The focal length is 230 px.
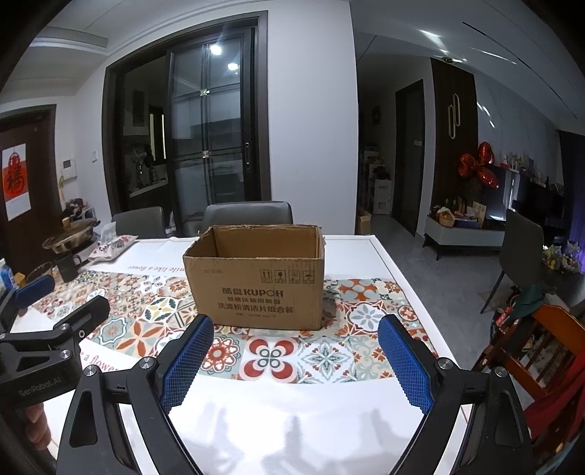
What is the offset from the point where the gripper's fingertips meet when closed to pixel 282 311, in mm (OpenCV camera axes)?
(-24, 64, 242)

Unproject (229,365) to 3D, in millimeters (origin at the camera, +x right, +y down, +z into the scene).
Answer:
(-106, 184, 319)

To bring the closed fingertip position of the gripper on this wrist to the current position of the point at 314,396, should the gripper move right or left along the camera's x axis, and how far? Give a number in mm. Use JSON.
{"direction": "right", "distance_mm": 25}

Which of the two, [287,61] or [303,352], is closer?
[303,352]

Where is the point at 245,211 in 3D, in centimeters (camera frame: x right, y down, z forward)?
(-19.7, -15.6, 85.9)

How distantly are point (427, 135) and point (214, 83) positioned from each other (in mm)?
2308

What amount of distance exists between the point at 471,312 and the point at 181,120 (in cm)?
267.5

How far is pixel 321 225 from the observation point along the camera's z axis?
1598 mm

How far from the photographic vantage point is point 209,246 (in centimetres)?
45.1

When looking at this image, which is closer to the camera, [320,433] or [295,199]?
[320,433]

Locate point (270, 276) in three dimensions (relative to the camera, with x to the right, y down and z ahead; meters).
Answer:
(-0.039, 0.038, 0.340)

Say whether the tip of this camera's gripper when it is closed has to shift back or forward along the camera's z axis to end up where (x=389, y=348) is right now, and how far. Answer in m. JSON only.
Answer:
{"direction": "back", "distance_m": 0.034}

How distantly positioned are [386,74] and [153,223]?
372.1 cm

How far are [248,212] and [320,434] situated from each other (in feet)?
2.562

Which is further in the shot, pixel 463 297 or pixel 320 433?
pixel 463 297

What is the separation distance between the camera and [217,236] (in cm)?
47.3

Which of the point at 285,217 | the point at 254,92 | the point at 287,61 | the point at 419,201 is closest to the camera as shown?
the point at 285,217

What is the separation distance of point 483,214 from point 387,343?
9.161ft

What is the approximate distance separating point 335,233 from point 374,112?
3.302m

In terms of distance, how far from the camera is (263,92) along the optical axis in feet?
3.944

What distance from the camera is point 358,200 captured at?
5.066 ft

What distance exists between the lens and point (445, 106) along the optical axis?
165.8 centimetres

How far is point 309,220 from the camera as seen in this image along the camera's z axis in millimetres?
1586

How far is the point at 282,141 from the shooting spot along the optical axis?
135.3 cm

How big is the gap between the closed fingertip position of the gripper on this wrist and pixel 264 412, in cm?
21.9

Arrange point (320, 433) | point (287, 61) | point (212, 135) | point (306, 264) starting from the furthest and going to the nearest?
point (212, 135) → point (287, 61) → point (306, 264) → point (320, 433)

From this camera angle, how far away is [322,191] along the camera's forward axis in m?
1.492
